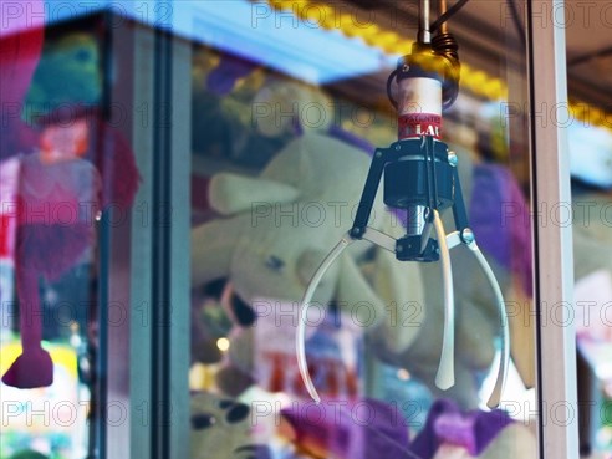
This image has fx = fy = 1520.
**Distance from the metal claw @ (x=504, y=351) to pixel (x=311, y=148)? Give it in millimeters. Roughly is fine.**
roughly 289 millimeters

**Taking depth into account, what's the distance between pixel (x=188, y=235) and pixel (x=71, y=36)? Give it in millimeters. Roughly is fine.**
roughly 184 millimeters

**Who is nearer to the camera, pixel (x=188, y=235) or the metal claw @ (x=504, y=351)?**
the metal claw @ (x=504, y=351)

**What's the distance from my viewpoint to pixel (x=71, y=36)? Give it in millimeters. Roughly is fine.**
roughly 1111 millimeters

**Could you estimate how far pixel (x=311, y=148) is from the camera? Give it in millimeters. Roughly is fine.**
roughly 1217 millimeters

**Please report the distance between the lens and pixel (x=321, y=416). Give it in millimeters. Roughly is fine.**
roughly 1205 millimeters

